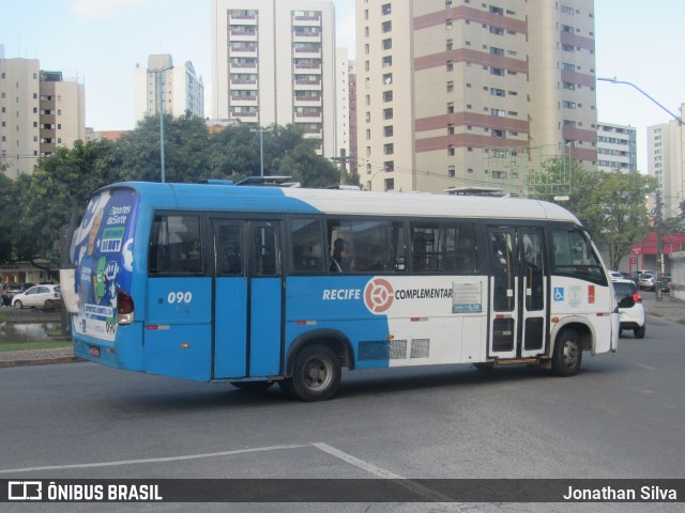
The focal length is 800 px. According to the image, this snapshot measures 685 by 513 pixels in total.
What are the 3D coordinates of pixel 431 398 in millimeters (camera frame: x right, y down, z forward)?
(1321, 2096, 11797)

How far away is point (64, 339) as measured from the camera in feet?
74.0

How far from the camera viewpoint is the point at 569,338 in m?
14.1

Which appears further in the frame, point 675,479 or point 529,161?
point 529,161

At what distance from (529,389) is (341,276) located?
3.66 meters

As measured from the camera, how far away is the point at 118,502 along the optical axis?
21.0 feet

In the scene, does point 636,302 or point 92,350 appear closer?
point 92,350

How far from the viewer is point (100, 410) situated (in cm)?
1062

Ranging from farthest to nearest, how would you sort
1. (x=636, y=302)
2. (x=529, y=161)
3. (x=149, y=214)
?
1. (x=529, y=161)
2. (x=636, y=302)
3. (x=149, y=214)

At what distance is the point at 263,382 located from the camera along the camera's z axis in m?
12.1

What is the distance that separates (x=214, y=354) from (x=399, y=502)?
4.67 metres

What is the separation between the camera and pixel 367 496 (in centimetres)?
654

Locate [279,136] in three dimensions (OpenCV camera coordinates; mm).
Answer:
(-4365, -8394, 55656)

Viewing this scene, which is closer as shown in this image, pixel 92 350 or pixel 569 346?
pixel 92 350

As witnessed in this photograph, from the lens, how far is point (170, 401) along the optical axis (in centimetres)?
1157

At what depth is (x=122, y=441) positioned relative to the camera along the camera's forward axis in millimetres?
8609

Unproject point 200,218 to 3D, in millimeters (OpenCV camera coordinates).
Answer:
(-1879, -503, 10578)

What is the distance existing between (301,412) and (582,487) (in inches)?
178

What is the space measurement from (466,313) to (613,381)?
10.4 ft

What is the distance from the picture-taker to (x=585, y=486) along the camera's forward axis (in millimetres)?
6887

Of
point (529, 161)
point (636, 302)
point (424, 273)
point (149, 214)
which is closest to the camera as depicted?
point (149, 214)

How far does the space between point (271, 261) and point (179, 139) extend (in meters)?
37.3

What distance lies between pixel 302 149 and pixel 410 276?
4312 cm
